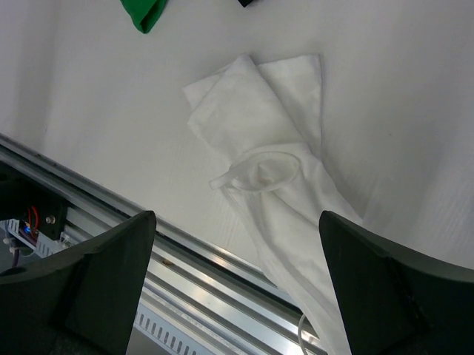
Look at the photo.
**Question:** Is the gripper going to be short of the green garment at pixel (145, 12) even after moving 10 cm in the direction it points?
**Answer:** Yes

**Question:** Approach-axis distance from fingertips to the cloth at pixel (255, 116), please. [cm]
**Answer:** 16.2 cm

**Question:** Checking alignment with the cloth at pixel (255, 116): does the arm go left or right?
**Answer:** Right

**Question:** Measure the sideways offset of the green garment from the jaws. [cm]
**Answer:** 10.6 cm to the left

